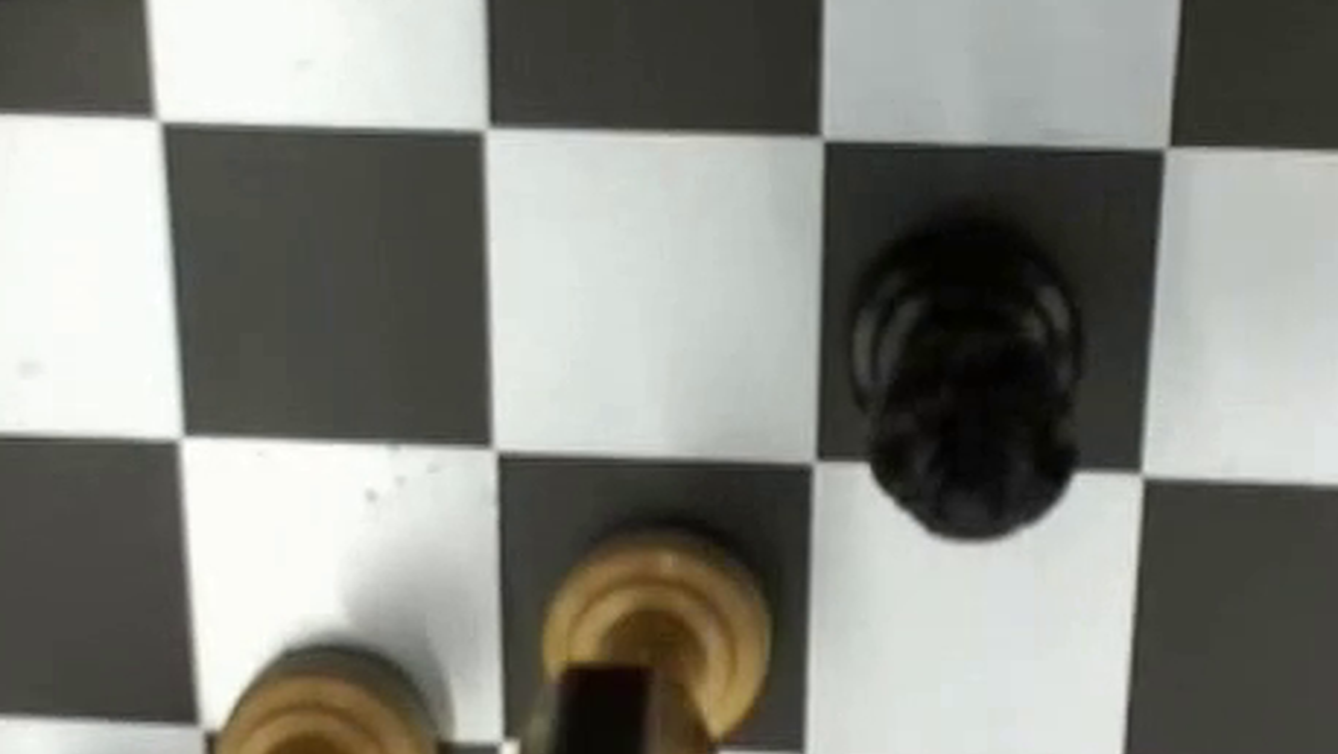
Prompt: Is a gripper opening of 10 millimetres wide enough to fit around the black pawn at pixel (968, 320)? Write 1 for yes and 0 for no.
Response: 0

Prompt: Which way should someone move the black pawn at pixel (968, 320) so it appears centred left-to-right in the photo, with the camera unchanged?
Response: Left

